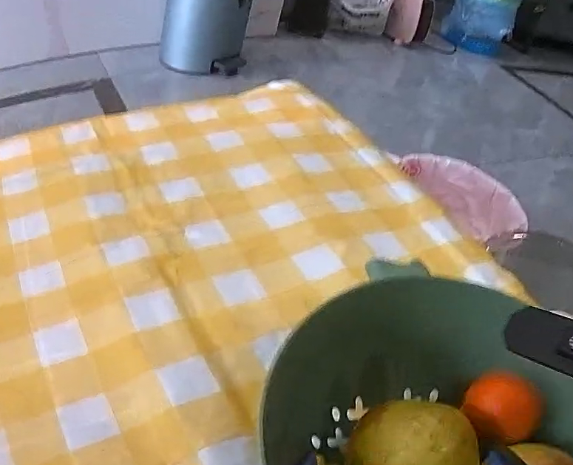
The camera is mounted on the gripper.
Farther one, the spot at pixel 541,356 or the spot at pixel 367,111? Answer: the spot at pixel 367,111
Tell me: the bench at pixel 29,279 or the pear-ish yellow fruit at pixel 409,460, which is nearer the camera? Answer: the pear-ish yellow fruit
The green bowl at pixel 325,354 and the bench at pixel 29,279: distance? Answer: 207 mm
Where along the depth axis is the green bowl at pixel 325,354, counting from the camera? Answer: 253 mm
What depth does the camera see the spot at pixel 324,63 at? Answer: 1761 mm
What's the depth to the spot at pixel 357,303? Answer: 260 mm
